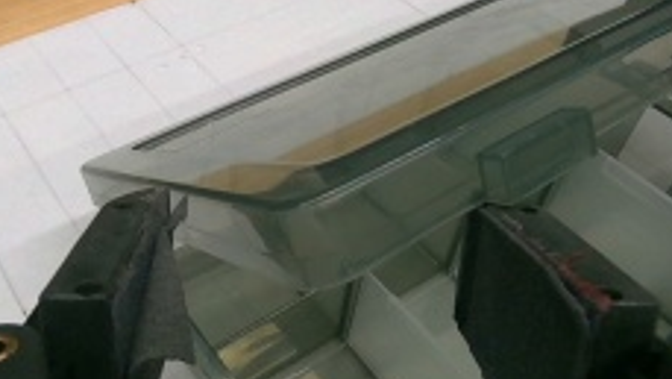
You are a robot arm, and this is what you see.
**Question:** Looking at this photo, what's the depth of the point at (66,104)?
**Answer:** 0.274 m

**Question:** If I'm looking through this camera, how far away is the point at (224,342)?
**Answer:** 0.202 m

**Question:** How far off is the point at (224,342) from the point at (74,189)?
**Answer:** 0.092 m

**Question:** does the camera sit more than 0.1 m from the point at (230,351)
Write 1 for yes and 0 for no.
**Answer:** 1

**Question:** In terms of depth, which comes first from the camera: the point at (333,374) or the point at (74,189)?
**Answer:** The point at (333,374)

